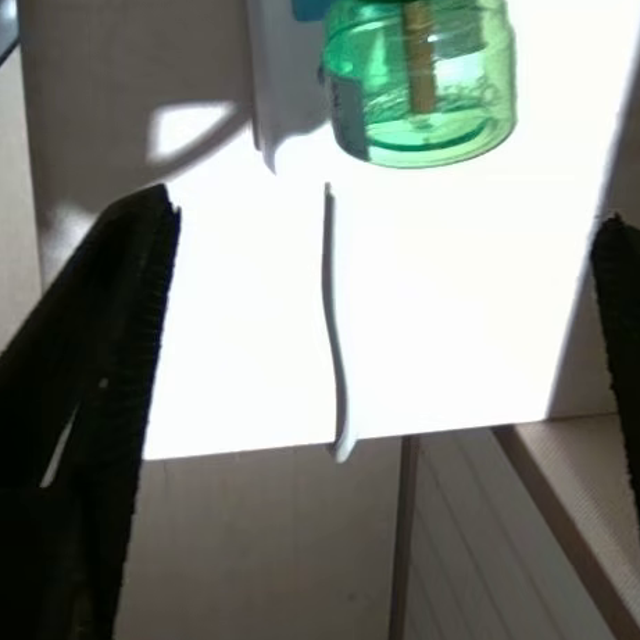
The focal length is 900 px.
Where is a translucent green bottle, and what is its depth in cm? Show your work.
Location: (415, 59)
Opposite edges: (326, 80), (513, 65)
Size in pixels = √((513 − 326)² + (80 − 65)²) = 188 px
True size ≈ 4.2 cm
Distance from the camera = focal length × true size ÷ size in pixels = 900 × 4.2 ÷ 188 = 20.1 cm
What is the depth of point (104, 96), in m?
0.281
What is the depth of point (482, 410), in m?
0.386
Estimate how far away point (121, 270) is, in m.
0.109
